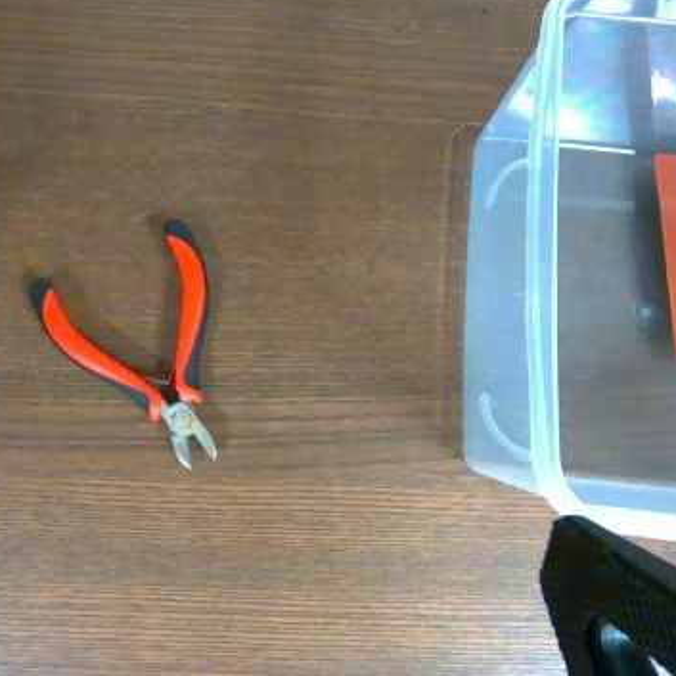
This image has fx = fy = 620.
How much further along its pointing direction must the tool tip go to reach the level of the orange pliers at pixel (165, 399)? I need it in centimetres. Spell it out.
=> Sixteen centimetres.
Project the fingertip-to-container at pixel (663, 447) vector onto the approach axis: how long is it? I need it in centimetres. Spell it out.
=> Sixteen centimetres.
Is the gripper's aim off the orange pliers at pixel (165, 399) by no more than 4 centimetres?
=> Nope.
